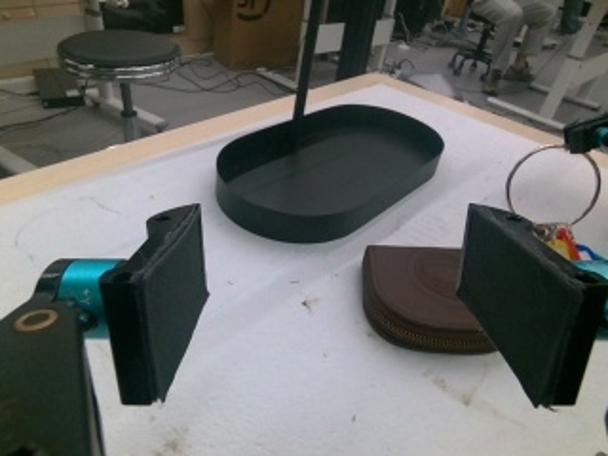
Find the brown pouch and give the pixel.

(420, 293)

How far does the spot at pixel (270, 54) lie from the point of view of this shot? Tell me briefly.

Around 2.64 metres.

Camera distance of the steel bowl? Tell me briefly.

I can't tell, because I don't see any steel bowl.

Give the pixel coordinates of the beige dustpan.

I can't spot any beige dustpan.

